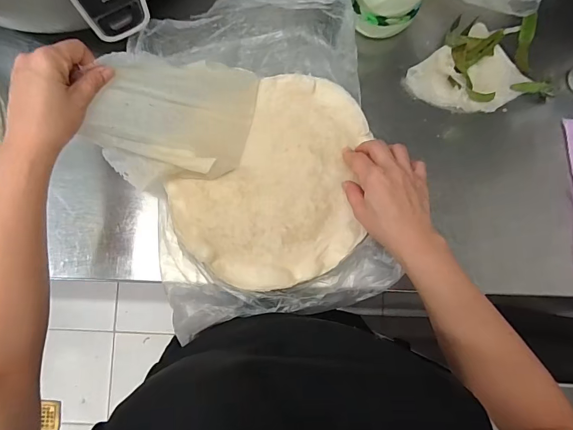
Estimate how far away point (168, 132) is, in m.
0.383
